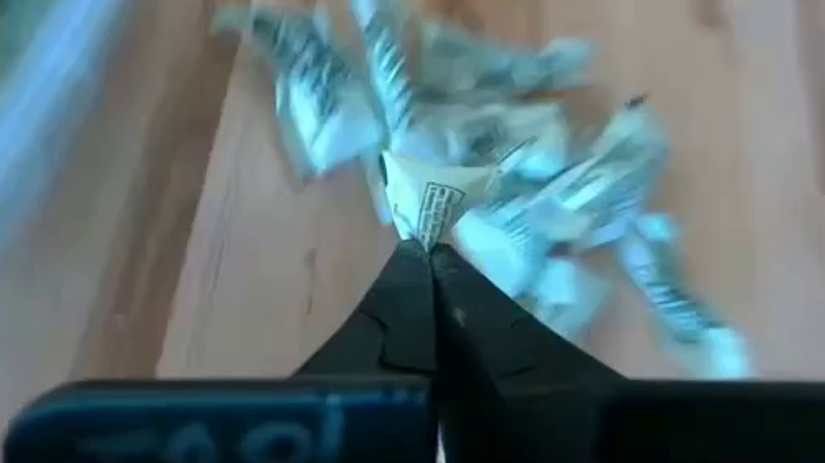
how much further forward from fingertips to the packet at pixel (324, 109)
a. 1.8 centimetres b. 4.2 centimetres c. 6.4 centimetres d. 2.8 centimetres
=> b.
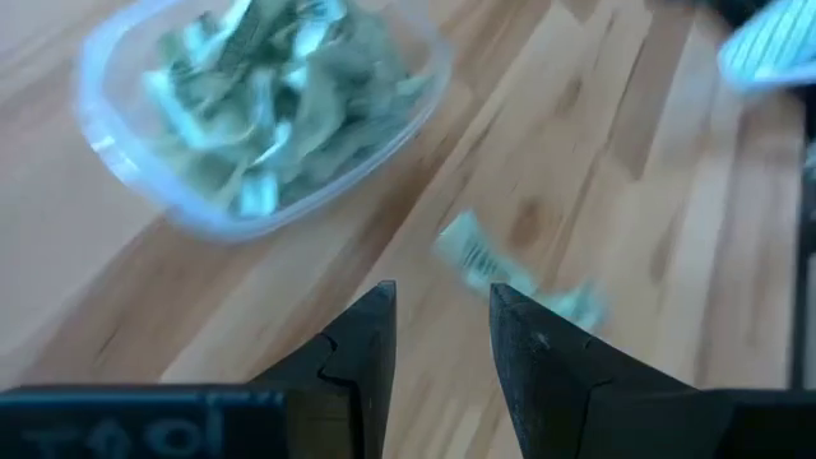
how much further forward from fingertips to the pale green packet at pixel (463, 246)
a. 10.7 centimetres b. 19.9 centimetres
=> a.
